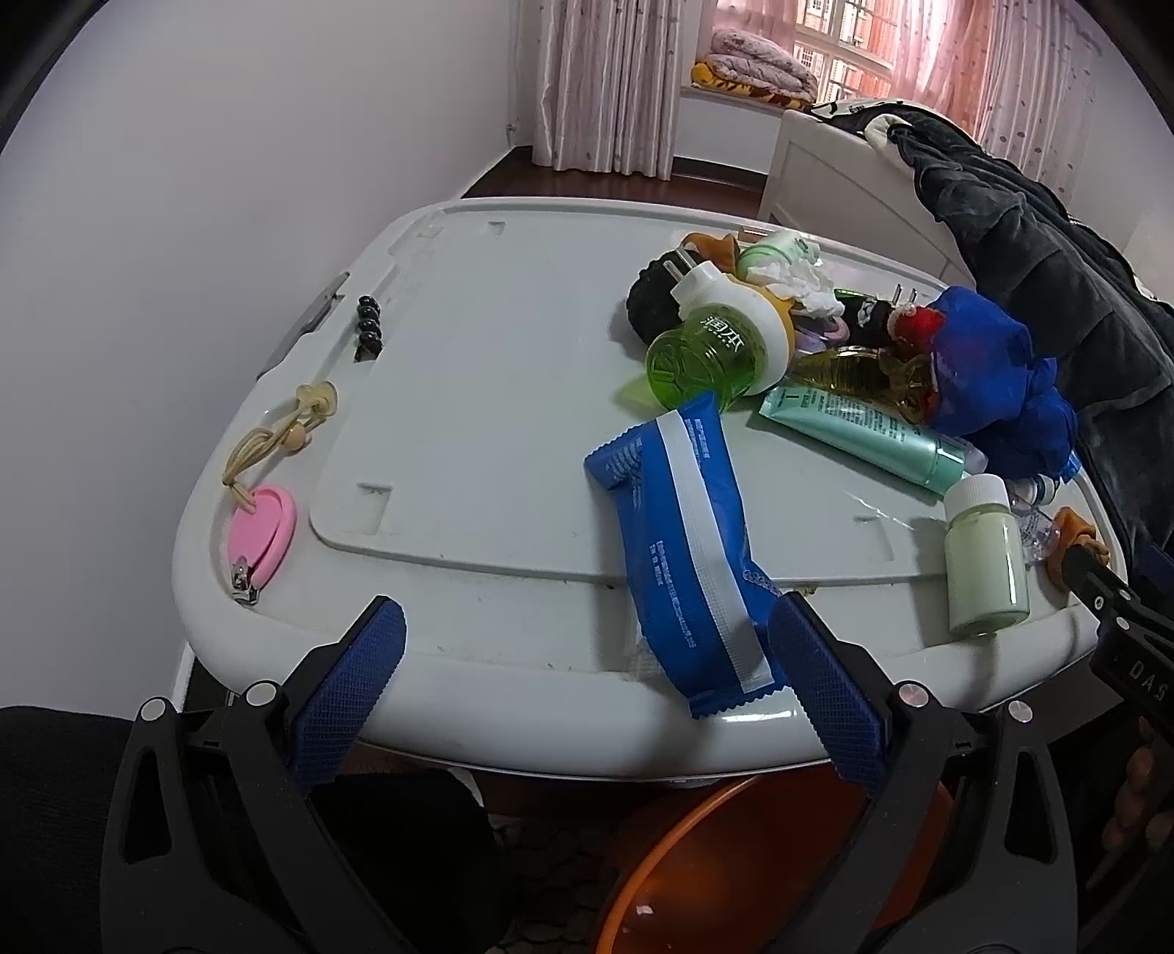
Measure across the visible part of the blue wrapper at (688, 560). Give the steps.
Physical size ≈ 4.2 cm
Edges: (627, 582), (749, 540)
Size in the image = √((749 − 627)² + (582 − 540)²) = 129 px
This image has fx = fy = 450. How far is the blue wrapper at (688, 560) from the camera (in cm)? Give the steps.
Depth = focal length × physical size ÷ size in the image = 450 × 4.2 ÷ 129 = 14.7 cm
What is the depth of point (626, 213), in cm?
37.6
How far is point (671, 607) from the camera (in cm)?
12.8
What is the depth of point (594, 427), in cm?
20.8
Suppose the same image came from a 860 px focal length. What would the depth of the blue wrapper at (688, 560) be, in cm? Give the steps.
Depth = focal length × physical size ÷ size in the image = 860 × 4.2 ÷ 129 = 28.0 cm
